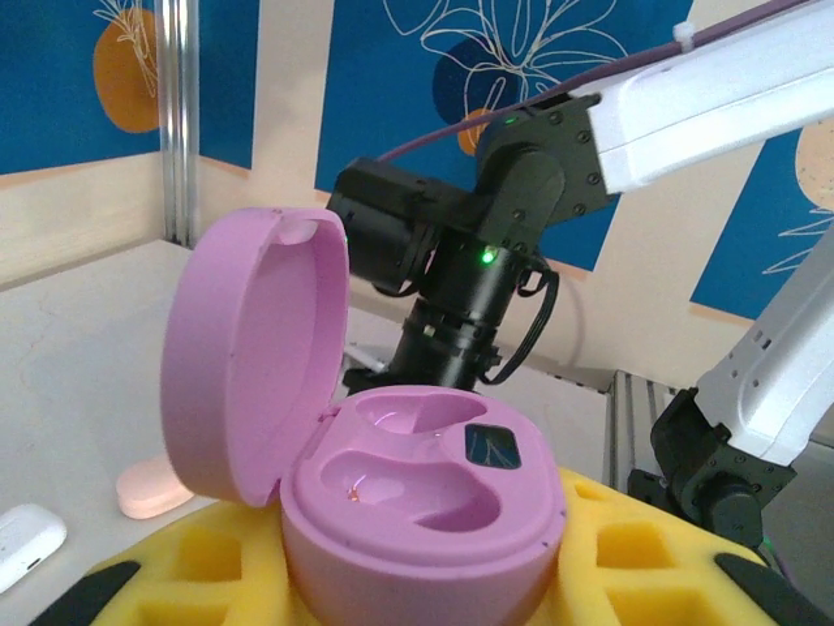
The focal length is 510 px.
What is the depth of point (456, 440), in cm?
8.0
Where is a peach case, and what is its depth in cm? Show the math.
Location: (147, 489)
Edges: (138, 464), (162, 513)
Size in pixels = √((162 - 138)² + (513 - 464)²) = 55 px
True size ≈ 4.2 cm
Depth = focal length × true size / size in pixels = 510 × 4.2 / 55 = 38.9 cm
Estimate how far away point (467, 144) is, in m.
0.67
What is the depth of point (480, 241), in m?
0.30
